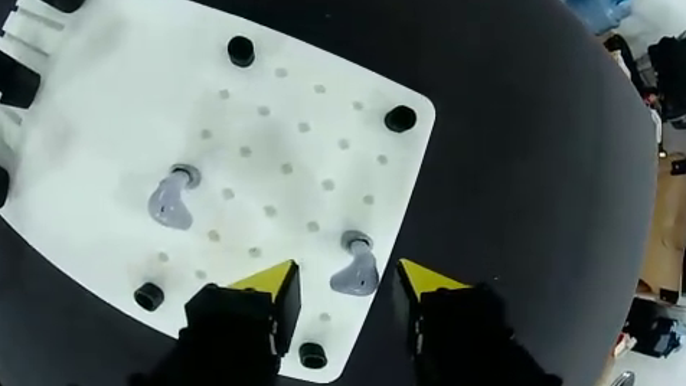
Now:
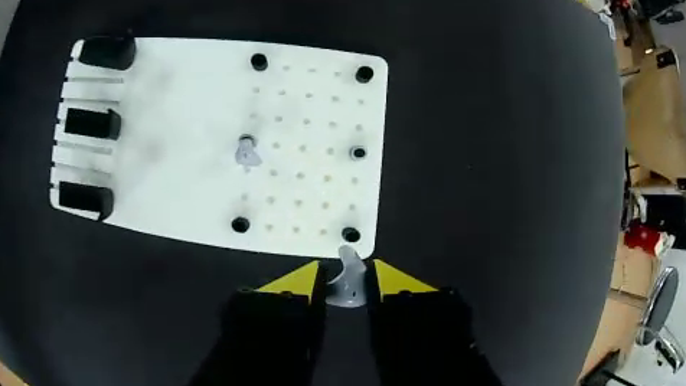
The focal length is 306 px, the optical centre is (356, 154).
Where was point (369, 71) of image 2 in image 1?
[410, 115]
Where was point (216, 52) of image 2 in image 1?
[187, 21]
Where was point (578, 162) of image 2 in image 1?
[605, 281]
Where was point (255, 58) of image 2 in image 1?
[238, 44]
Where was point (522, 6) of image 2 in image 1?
[593, 83]
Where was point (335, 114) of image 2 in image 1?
[336, 169]
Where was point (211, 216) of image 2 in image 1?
[113, 267]
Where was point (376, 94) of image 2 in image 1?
[409, 155]
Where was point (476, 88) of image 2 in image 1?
[533, 176]
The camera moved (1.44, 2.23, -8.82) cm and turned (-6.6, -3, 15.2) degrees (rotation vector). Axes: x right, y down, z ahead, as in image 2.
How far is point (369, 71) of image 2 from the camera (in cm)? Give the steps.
Same point in image 1: (410, 115)
Lens distortion: small
Without the rotation = (410, 115) rotated by (6.6, 3, -15.2) degrees = (411, 63)
Disparity in x = 411 − 369 = 42 px
Pixels from centre = 411 − 356 = 55 px
Depth = (focal length × move right − pixels from centre × move ahead) / disparity = (306 × 1.44 − 55 × (-8.82)) / 42 = (440.64 − (-485.1)) / 42 = 925.74 / 42 = 22.0 cm
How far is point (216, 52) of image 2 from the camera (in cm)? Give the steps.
Same point in image 1: (187, 21)
Lens distortion: too large to triangulate
Depth by eye ≈ 21.1 cm
